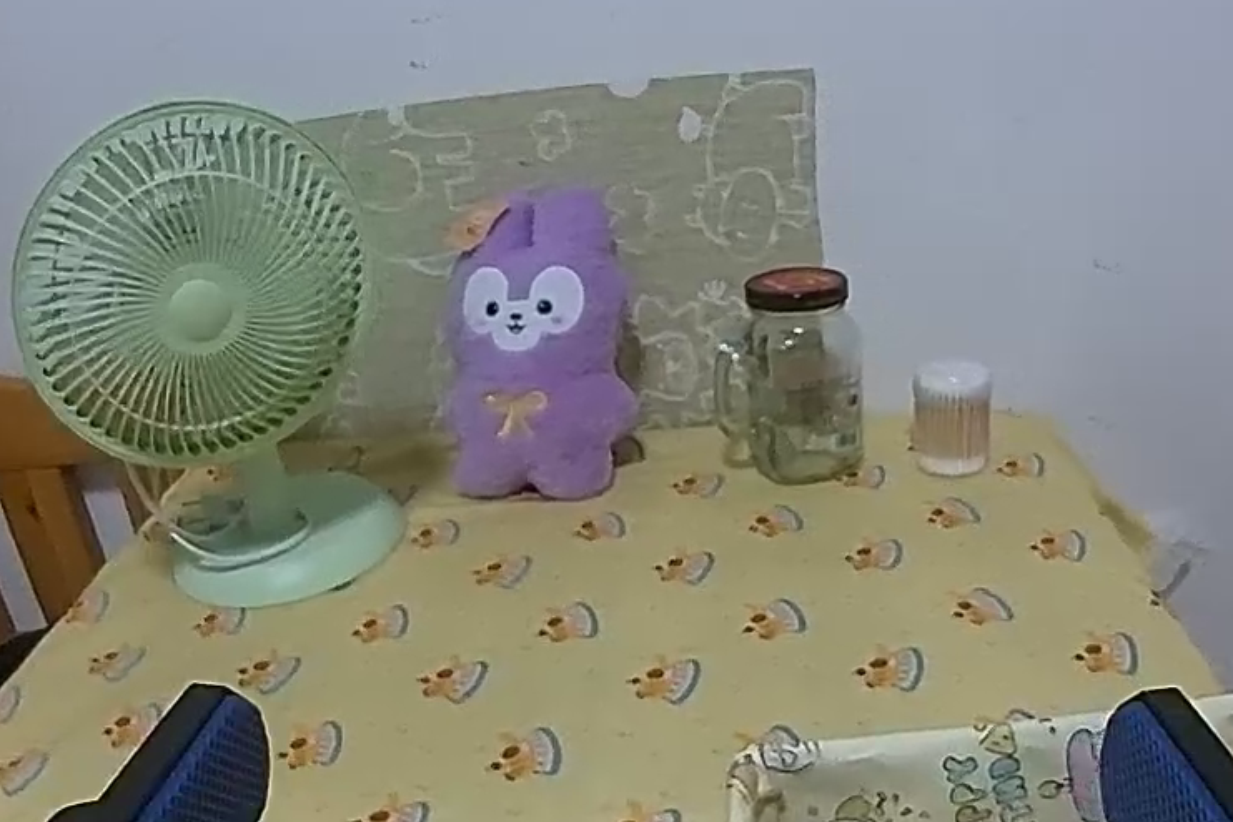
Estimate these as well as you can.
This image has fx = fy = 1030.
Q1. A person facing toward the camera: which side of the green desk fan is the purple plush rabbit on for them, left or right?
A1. left

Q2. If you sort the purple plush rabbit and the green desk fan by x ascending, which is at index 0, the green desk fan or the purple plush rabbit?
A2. the green desk fan

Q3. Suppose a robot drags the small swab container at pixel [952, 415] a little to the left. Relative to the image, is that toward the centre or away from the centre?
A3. toward the centre

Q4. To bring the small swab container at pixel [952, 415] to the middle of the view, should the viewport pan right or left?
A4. right

